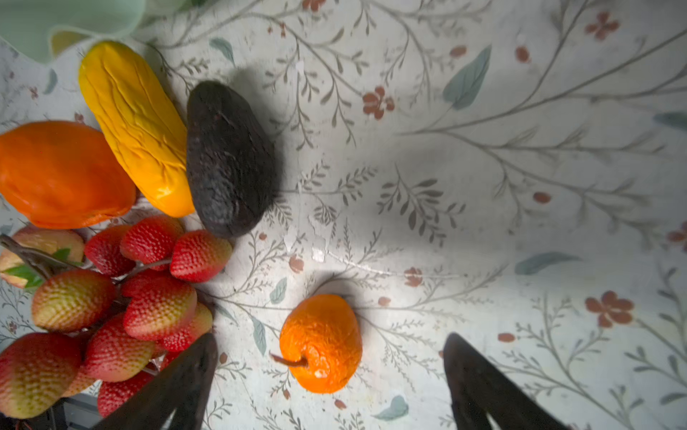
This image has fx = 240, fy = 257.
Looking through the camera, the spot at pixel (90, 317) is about 15.3 cm away.
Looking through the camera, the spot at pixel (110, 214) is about 19.6 cm away.
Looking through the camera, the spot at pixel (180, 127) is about 17.4 cm away.
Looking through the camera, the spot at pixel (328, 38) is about 15.4 cm away.
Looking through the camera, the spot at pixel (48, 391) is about 13.3 cm away.
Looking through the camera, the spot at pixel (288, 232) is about 17.6 cm away.
